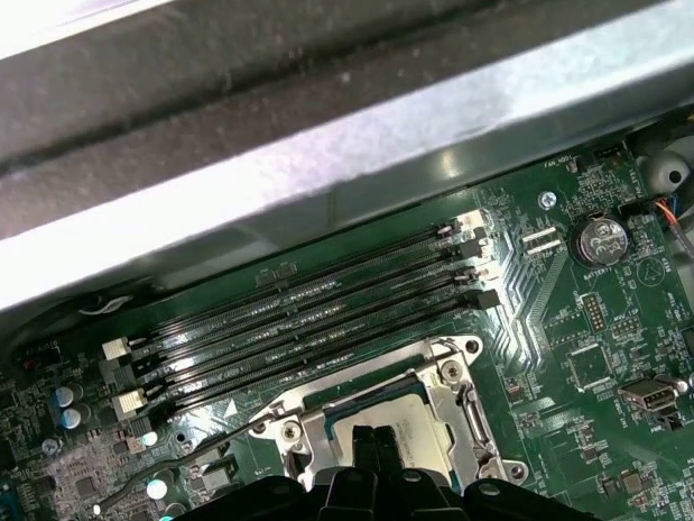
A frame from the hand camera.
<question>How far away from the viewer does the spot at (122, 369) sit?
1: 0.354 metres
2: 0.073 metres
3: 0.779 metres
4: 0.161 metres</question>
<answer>4</answer>
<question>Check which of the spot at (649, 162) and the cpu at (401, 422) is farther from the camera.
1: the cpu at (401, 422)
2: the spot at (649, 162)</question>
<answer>2</answer>
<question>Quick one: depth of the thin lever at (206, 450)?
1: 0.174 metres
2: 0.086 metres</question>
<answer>1</answer>
